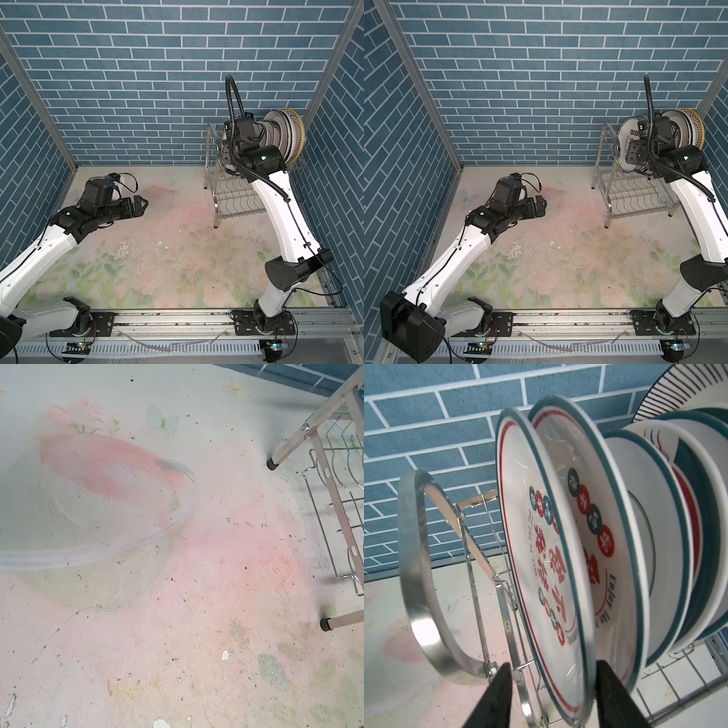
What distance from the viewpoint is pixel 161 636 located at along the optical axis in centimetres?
33.2

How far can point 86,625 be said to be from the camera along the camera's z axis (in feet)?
1.014

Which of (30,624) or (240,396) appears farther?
(240,396)

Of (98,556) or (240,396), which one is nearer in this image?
(98,556)

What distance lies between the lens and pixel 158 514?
1.226ft

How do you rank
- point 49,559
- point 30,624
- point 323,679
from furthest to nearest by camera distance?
point 323,679 → point 49,559 → point 30,624

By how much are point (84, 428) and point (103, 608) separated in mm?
193

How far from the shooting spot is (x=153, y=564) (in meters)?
0.352

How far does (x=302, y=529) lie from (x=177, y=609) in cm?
22.2

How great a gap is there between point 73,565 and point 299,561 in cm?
29.0

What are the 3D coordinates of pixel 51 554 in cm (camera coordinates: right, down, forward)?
(-12.6, 0.9, 31.7)

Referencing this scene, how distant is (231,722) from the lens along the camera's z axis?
33.2 cm

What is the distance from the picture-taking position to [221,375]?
48.3 centimetres

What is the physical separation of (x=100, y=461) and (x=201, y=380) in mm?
204

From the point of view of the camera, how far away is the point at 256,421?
19.00 inches

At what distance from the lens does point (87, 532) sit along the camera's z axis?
0.337 meters

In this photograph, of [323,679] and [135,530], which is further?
[323,679]

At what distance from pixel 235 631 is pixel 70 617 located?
0.179 m

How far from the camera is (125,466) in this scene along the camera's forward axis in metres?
0.376

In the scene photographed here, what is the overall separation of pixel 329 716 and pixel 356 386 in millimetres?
352

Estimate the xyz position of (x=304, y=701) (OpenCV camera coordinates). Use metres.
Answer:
(0.144, 0.172, 0.370)

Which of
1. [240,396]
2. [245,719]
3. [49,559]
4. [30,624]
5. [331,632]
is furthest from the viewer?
[240,396]

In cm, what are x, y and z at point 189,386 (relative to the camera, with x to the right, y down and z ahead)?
(1.2, -20.8, 45.2)
